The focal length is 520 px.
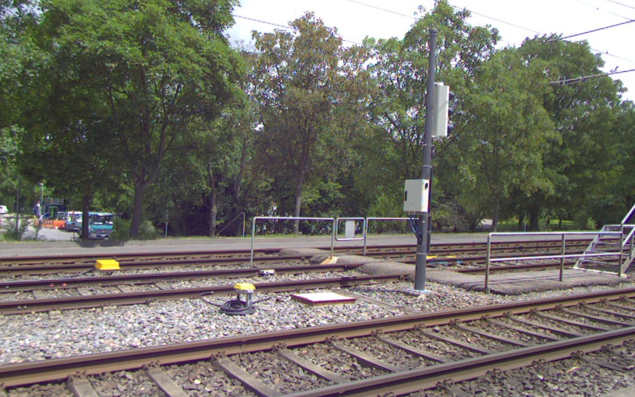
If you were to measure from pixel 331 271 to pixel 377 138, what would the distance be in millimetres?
12876

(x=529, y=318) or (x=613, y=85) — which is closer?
(x=529, y=318)

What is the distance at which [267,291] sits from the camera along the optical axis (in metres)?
8.14

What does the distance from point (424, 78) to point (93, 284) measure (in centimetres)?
625

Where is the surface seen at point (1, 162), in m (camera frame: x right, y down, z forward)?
(-9.31, -1.02, 14.36)

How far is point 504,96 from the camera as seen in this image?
2567 centimetres

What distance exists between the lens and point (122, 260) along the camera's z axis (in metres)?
9.98

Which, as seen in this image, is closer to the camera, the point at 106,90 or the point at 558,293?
the point at 558,293

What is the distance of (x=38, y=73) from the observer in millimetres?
14368

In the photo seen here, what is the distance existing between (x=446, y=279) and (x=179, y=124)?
38.6 ft

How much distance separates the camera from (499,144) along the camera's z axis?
1134 inches

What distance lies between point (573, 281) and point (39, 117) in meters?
15.0

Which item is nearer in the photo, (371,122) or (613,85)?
(371,122)

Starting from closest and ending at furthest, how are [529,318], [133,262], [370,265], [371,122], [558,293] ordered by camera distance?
[529,318] → [558,293] → [133,262] → [370,265] → [371,122]

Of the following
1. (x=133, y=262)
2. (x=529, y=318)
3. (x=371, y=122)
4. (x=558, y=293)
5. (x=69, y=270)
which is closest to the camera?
(x=529, y=318)

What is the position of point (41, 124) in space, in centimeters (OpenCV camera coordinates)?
(-996, -257, 1772)

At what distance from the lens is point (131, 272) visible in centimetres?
844

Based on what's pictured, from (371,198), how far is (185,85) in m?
32.4

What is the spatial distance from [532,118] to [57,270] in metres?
26.5

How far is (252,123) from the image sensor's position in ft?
66.7

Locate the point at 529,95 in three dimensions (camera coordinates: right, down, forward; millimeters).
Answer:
(11244, -5302, 29683)

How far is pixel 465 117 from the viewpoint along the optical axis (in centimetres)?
2631

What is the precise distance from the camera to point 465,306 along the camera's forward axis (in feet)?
23.8
